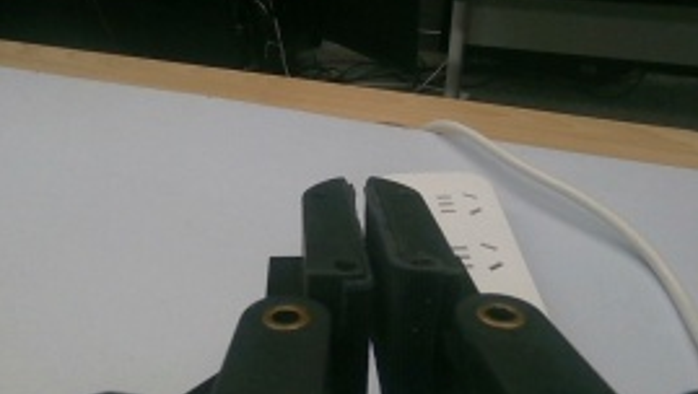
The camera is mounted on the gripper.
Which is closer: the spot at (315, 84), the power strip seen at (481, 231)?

power strip seen at (481, 231)

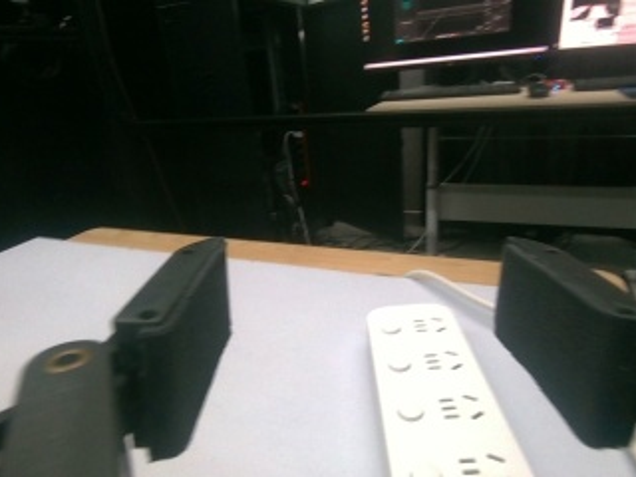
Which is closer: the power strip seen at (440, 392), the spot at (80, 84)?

power strip seen at (440, 392)

